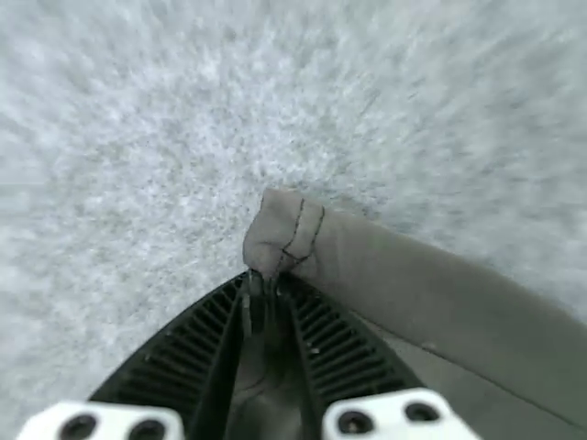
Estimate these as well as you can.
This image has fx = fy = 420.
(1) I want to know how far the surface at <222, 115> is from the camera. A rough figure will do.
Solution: 13 cm.
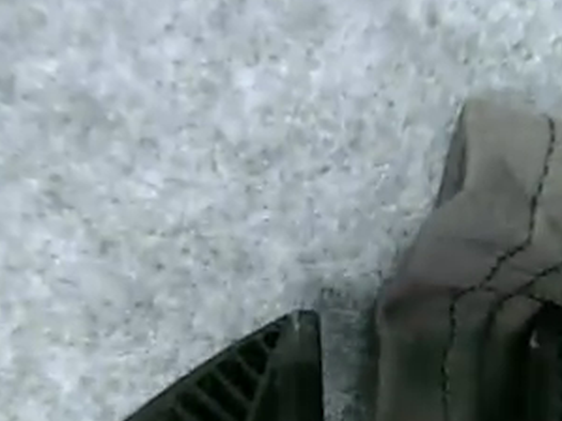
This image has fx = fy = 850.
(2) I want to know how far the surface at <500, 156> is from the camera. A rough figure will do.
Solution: 12 cm.
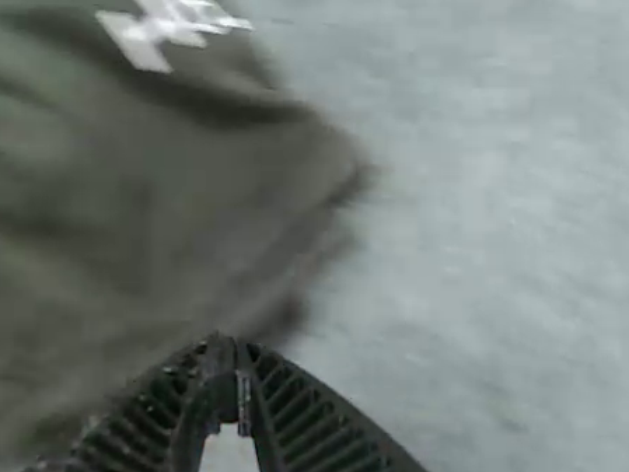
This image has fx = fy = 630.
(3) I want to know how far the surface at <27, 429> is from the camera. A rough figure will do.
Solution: 23 cm.
